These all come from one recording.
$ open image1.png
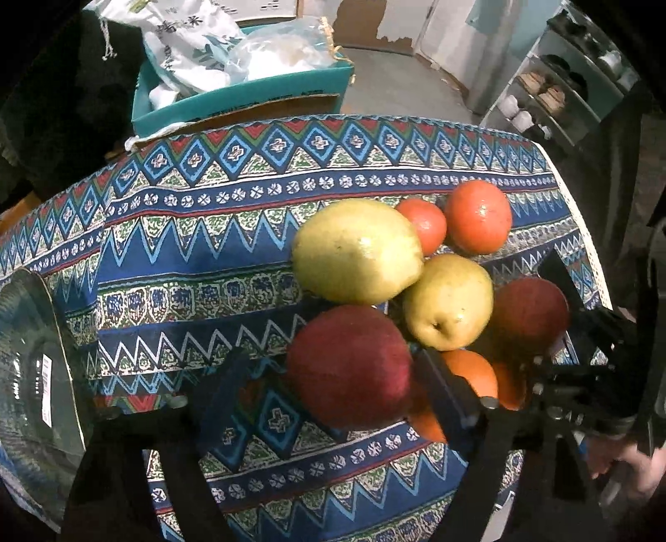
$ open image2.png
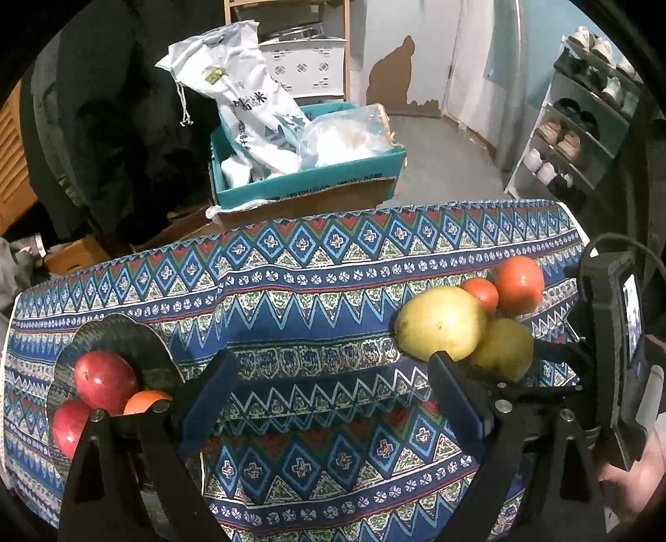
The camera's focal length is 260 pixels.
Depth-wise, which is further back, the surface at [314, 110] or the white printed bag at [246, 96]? surface at [314, 110]
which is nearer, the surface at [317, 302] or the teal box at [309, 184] surface at [317, 302]
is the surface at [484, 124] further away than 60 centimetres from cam Yes.
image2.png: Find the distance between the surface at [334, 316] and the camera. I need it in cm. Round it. 23
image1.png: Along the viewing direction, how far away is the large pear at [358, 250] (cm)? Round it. 13
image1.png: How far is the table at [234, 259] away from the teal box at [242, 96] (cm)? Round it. 27
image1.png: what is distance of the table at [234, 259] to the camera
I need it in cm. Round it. 17
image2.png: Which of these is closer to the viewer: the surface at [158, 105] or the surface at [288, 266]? surface at [288, 266]
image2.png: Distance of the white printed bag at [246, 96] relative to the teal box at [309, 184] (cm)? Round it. 21
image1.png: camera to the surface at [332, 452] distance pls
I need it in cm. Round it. 14
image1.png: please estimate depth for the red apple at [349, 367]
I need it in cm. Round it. 10
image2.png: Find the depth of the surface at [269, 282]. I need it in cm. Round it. 22
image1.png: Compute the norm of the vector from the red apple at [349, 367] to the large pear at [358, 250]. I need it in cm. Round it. 6
